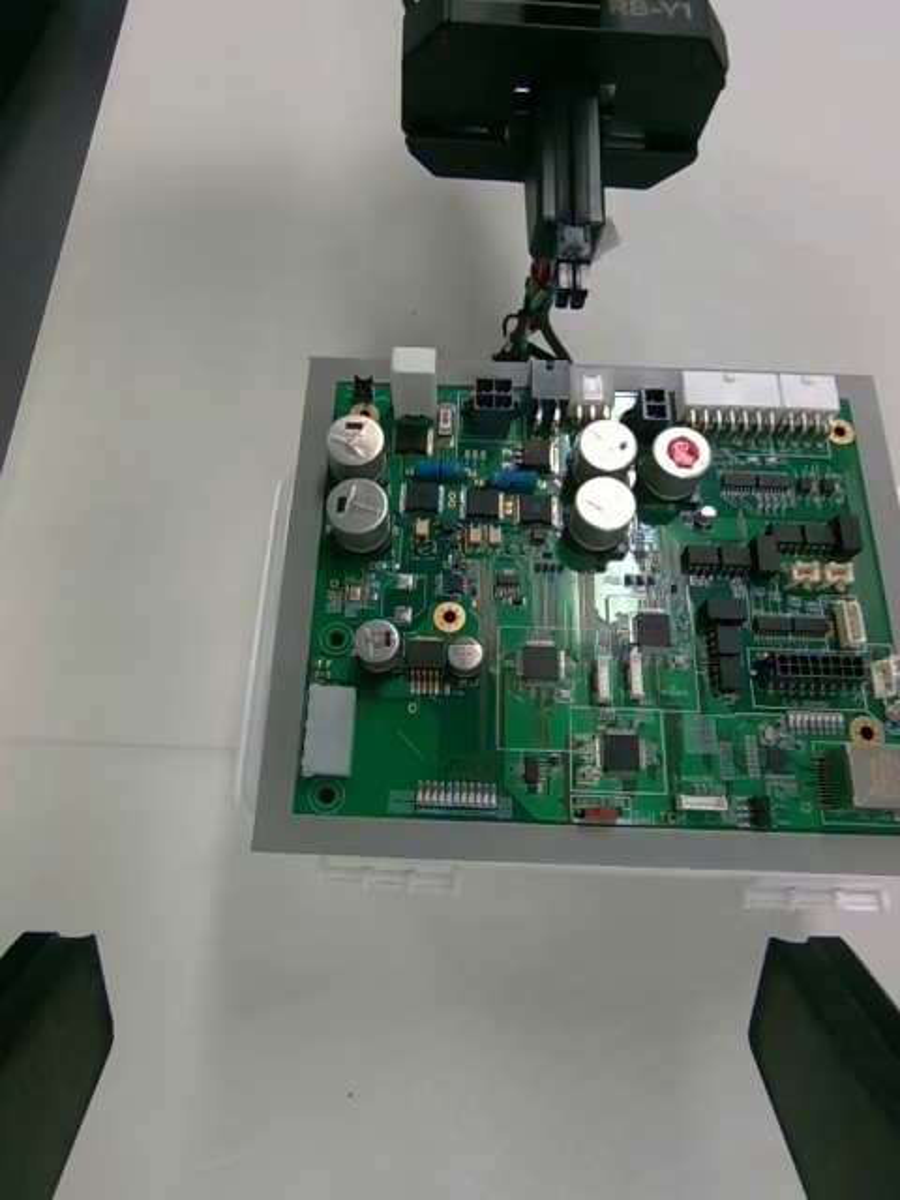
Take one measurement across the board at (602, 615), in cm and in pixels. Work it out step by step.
Actual size ≈ 13.0 cm
Endpoints: (596, 824), (609, 398)
Apparent size = sqrt((609 - 596)^2 + (824 - 398)^2) = 426 px
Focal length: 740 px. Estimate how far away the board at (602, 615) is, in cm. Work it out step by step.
Distance from the camera = focal length * actual size / apparent size = 740 * 13.0 / 426 = 22.6 cm
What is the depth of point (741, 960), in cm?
33.0
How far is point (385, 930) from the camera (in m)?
0.33
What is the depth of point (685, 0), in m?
0.25
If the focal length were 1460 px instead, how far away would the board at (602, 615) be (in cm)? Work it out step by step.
Distance from the camera = focal length * actual size / apparent size = 1460 * 13.0 / 426 = 44.6 cm
